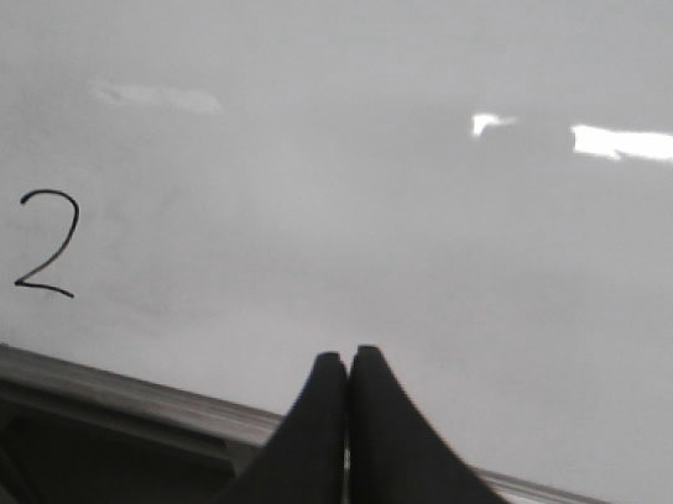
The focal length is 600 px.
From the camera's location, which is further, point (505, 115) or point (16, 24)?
point (16, 24)

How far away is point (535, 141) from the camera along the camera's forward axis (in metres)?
0.262

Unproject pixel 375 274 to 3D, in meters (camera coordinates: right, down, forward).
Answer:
(0.019, 0.011, 0.297)

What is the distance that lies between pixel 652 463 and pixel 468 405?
3.28 inches

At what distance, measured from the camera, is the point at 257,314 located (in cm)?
32.2

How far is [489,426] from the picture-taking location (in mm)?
294

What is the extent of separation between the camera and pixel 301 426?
86mm

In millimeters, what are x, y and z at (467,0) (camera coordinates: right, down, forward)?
(56, -109, 258)

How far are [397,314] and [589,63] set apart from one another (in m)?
0.141

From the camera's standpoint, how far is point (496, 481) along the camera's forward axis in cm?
29.7

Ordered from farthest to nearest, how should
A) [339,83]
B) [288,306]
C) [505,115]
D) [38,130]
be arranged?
[38,130] > [288,306] > [339,83] > [505,115]

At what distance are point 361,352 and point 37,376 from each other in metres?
0.317

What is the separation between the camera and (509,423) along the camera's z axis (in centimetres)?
29.1

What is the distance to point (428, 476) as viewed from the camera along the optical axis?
0.074 meters

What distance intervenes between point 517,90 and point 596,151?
4.2 cm

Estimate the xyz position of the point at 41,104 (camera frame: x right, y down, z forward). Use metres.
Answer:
(-0.162, -0.082, 0.338)

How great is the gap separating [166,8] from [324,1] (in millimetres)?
84

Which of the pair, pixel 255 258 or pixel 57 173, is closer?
pixel 255 258

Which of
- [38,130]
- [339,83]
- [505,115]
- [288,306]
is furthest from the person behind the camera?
[38,130]

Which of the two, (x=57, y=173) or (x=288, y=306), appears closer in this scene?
(x=288, y=306)

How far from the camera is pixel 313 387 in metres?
0.098

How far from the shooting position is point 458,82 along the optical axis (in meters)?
0.267
